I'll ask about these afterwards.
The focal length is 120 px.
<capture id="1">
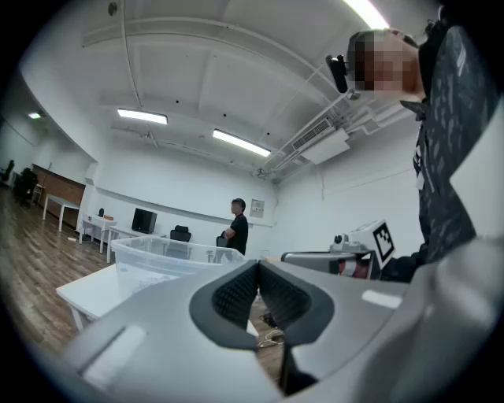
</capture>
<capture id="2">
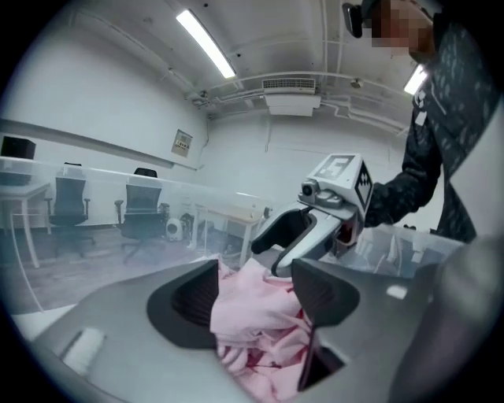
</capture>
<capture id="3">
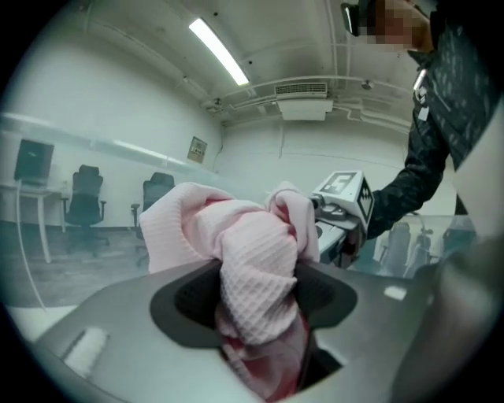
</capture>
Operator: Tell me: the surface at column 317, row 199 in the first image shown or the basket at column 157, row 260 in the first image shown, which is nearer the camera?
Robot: the basket at column 157, row 260 in the first image shown
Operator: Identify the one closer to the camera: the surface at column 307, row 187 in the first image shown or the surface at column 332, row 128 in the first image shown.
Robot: the surface at column 332, row 128 in the first image shown
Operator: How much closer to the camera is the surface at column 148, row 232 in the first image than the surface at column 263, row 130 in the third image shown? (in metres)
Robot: 0.62 m
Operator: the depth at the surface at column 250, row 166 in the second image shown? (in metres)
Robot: 2.49 m
